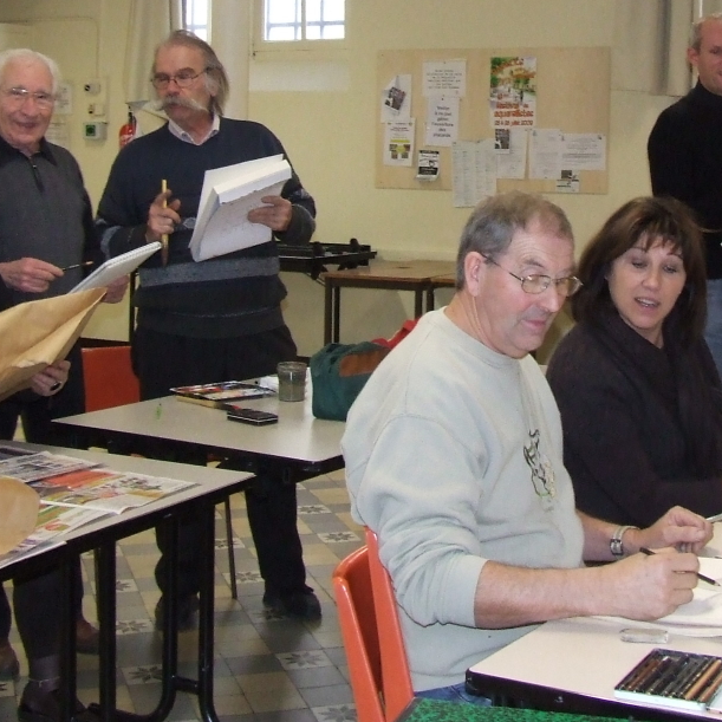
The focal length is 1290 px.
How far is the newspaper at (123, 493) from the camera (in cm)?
244.7
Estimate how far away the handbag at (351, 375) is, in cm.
319.9
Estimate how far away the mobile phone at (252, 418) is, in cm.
319.1
